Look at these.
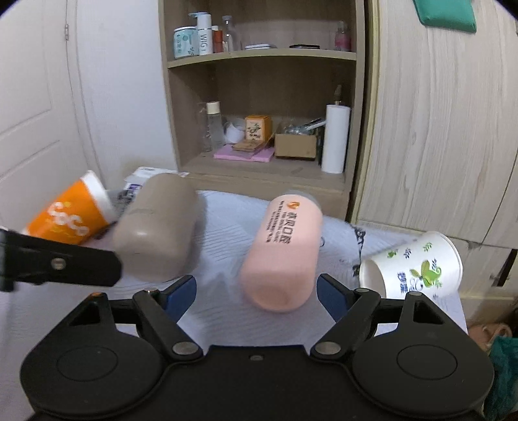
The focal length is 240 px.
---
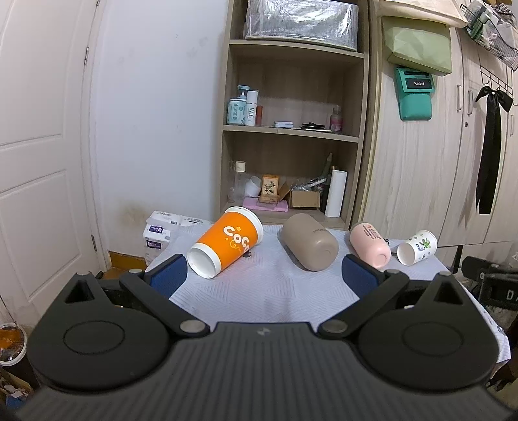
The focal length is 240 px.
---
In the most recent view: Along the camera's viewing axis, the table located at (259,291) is 35.3 centimeters out.
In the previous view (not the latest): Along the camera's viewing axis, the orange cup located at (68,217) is 23.6 centimeters out.
